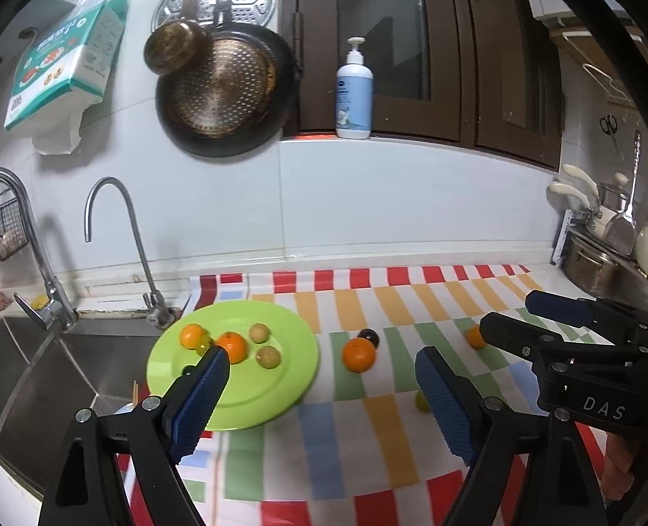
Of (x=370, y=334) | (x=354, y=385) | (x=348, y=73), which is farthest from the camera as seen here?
(x=348, y=73)

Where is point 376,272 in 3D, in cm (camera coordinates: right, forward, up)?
(9.6, 49.1, -1.7)

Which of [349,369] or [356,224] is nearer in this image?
[349,369]

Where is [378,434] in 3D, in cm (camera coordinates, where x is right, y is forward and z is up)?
(5.5, 22.3, -16.9)

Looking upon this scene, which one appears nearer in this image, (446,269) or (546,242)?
(446,269)

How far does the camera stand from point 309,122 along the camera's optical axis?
440mm

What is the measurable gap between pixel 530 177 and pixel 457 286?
33.0 centimetres

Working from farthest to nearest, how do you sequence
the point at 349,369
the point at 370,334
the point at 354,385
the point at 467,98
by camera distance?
1. the point at 467,98
2. the point at 370,334
3. the point at 349,369
4. the point at 354,385

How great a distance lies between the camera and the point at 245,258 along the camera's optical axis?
0.471 m

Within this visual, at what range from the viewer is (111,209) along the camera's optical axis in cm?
38.5

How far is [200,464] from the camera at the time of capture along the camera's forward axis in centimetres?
18.2

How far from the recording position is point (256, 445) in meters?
0.210

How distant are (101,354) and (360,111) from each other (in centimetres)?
59.3

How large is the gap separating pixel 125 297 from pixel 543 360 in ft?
2.002

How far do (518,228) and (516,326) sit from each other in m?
0.566

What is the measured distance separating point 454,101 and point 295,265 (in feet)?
1.562

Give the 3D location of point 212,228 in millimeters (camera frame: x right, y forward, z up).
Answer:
(-194, 439, 61)

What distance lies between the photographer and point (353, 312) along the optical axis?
406 millimetres

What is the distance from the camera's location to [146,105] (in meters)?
0.316

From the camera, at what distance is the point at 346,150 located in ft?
1.343

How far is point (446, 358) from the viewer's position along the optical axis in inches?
12.25

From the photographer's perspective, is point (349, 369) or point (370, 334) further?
point (370, 334)

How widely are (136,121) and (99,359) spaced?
0.402m
